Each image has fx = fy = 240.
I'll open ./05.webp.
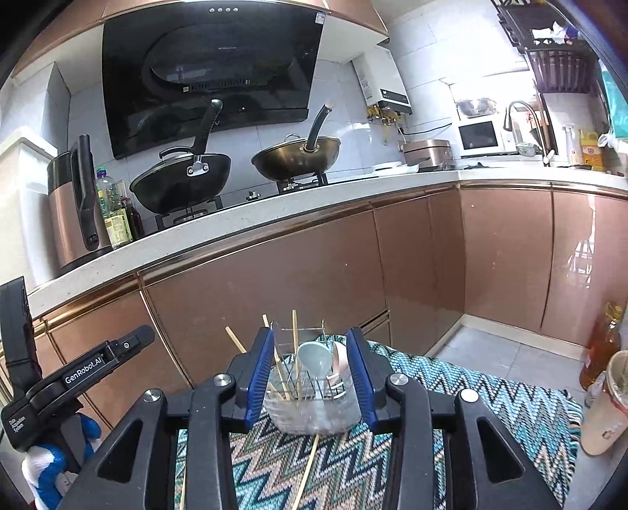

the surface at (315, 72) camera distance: 103.9 centimetres.
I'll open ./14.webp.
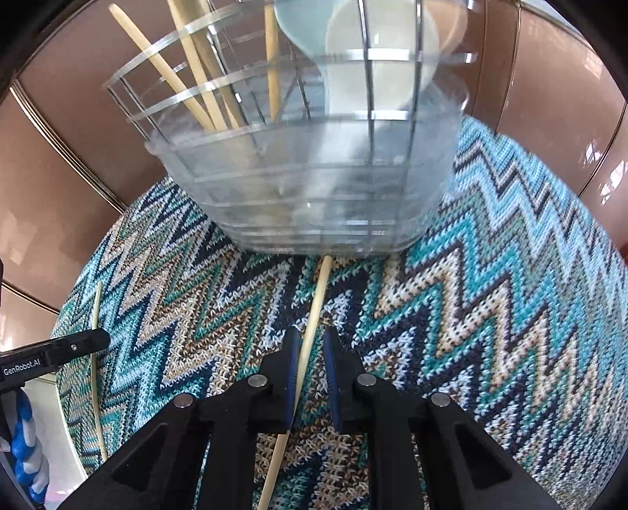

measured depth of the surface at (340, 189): 8.7 centimetres.
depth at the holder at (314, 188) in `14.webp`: 8.8 centimetres.
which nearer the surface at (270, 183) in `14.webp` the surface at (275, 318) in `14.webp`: The surface at (270, 183) in `14.webp`.
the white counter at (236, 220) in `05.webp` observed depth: 42.6 centimetres.
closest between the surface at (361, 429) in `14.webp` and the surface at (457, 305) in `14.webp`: The surface at (361, 429) in `14.webp`.
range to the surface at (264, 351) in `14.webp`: 13.3 centimetres.
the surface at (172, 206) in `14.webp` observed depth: 20.1 centimetres.
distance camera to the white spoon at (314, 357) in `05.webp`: 31.0 centimetres.
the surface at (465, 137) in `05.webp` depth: 111.0 centimetres.
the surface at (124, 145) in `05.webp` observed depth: 61.5 centimetres.
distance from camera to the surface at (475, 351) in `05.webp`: 89.7 centimetres.
